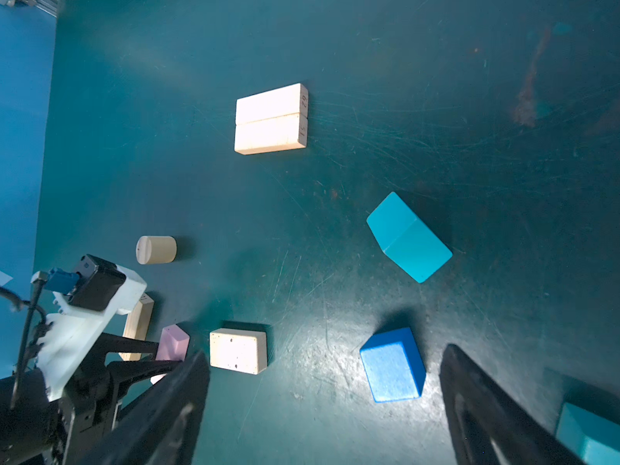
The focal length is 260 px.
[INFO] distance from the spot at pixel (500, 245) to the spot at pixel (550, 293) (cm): 3.4
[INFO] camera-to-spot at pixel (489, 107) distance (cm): 16.2
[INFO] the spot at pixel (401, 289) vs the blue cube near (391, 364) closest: blue cube near (391, 364)
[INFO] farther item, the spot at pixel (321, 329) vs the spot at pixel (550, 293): spot at pixel (321, 329)
